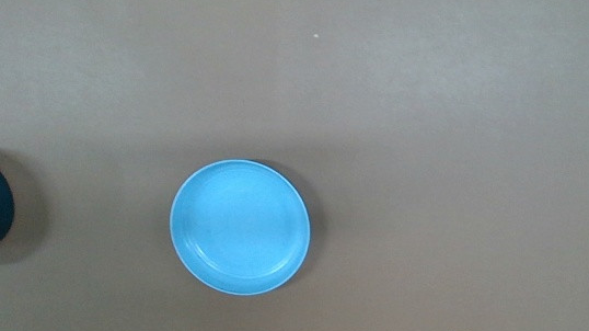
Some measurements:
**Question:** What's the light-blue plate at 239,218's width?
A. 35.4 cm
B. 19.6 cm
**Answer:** B

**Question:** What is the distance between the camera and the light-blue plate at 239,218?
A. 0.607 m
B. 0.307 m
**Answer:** A

